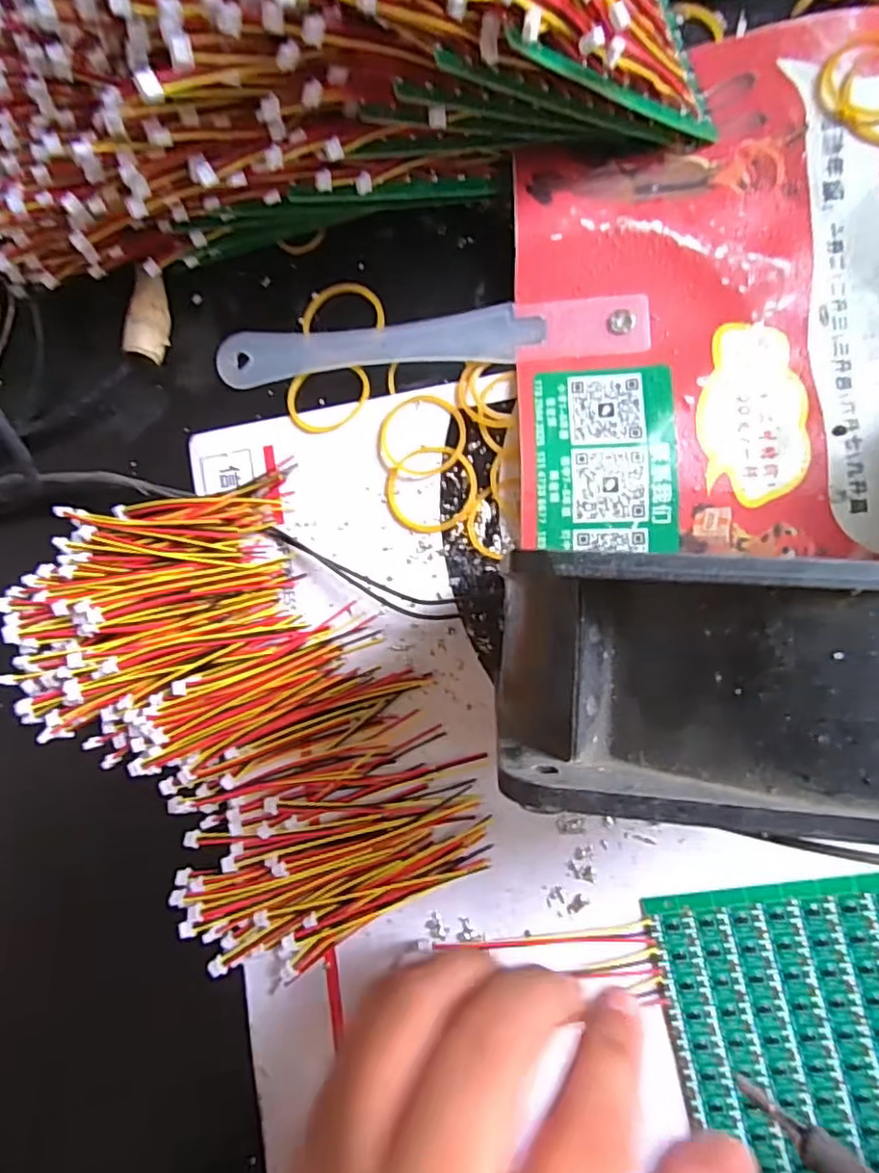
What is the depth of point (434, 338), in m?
0.22
